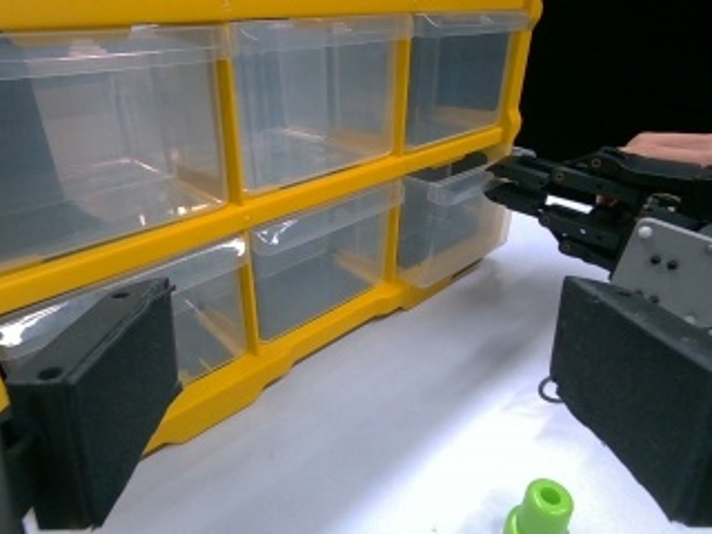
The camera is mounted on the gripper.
Could you tell me how far apart point (136, 78) and point (288, 256) really are? In cm, please. Round it.
Answer:
The distance separating point (136, 78) and point (288, 256) is roughly 13 centimetres.
Say how far point (121, 56) is from point (495, 430). In cm, please. Round it.
Answer:
The segment joining point (121, 56) and point (495, 430) has a length of 25 centimetres.
Which sits further from the lens, point (63, 261) or point (165, 428)?
Answer:
Given point (165, 428) and point (63, 261), the farther one from the lens is point (165, 428).
